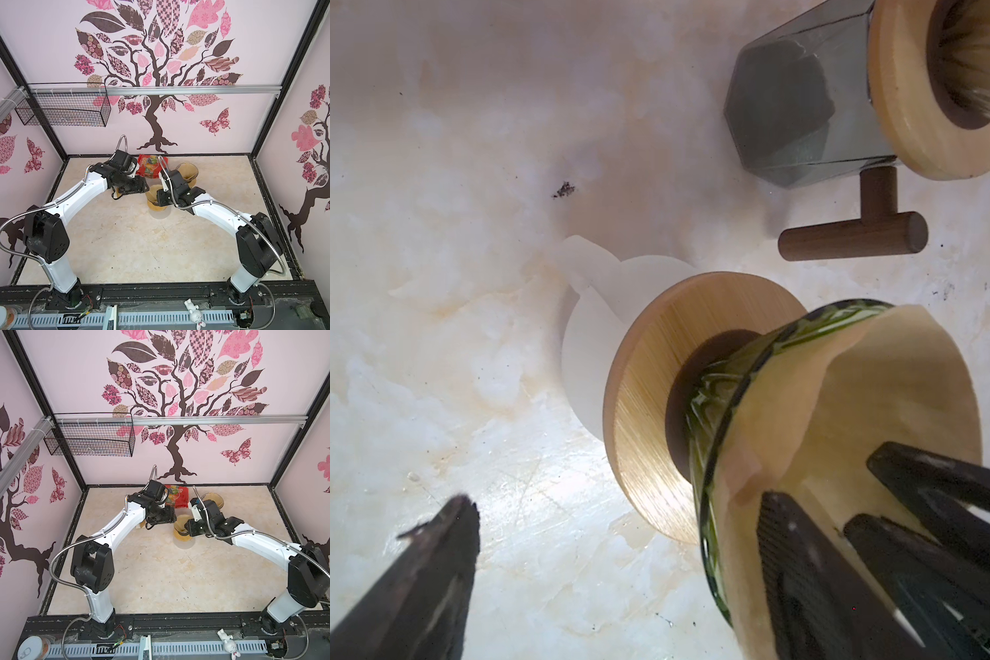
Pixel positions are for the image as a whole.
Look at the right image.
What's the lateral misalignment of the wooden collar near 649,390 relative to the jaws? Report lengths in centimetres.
1.4 cm right
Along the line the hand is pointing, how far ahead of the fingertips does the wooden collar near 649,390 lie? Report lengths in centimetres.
around 6.2 cm
